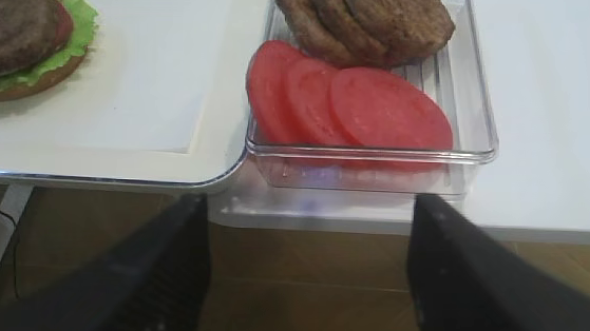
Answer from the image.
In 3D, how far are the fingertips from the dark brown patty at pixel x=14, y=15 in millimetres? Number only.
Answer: 319
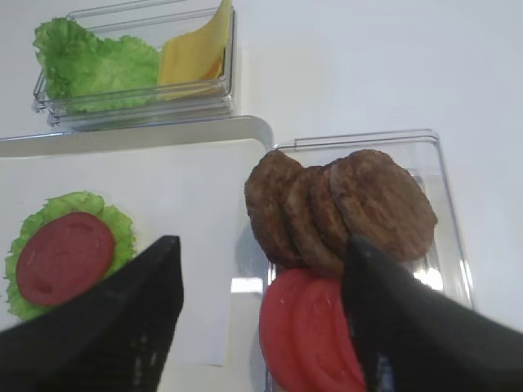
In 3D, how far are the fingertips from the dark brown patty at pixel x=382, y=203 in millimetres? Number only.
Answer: 194
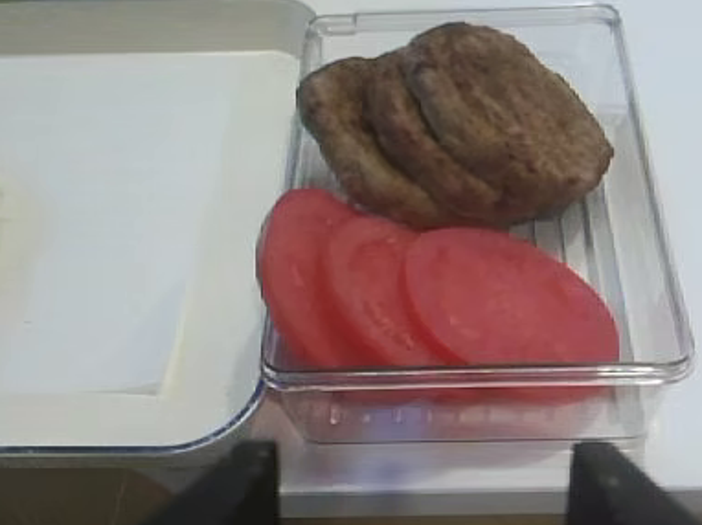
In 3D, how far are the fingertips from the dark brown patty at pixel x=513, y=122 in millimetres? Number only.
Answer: 247
